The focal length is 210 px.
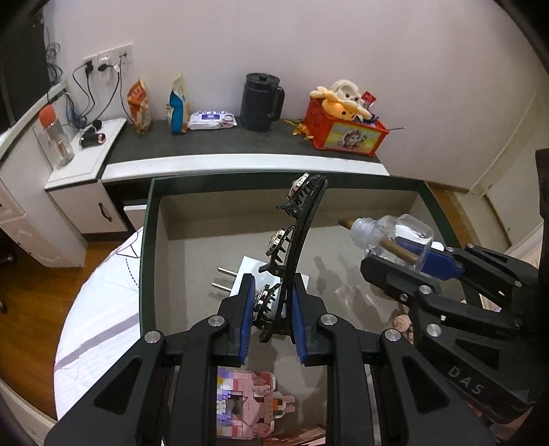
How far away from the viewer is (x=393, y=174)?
1.447 metres

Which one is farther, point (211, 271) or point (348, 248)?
point (348, 248)

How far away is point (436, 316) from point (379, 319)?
0.108 m

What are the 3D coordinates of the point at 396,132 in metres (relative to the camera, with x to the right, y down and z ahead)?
(0.820, -0.600, 1.084)

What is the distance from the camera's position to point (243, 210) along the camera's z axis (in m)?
0.180

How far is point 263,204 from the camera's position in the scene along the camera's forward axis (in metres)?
0.180

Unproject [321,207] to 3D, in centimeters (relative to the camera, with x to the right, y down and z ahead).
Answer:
(5.2, -1.8, 20.4)

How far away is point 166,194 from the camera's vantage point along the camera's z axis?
14.5cm

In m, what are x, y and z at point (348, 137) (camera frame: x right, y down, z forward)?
(0.332, -0.374, 0.793)

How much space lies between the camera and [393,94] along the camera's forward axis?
84.6 centimetres

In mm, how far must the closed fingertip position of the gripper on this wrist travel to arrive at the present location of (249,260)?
24

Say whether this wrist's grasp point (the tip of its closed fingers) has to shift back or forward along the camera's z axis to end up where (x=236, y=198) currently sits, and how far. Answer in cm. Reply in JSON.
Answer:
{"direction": "forward", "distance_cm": 3.7}

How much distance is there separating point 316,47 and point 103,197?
3.431 ft

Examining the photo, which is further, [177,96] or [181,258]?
[177,96]

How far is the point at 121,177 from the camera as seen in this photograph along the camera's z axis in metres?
0.585

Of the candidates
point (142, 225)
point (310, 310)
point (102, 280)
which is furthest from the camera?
point (142, 225)

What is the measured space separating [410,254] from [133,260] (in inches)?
8.48

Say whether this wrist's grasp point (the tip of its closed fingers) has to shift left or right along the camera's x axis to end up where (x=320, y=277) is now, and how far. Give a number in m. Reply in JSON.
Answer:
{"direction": "right", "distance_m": 0.045}

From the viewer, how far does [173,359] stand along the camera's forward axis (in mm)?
62

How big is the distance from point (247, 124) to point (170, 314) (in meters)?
0.827

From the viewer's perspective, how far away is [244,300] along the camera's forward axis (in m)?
0.096

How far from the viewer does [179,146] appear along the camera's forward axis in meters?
0.697

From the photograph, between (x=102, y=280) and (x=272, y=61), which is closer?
(x=102, y=280)

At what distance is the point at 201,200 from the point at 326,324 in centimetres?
12.8

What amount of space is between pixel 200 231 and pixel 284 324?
0.352 feet

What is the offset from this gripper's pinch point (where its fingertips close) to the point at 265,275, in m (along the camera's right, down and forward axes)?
(-0.002, -0.001, 0.008)

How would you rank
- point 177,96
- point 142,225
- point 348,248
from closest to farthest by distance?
point 348,248 → point 177,96 → point 142,225
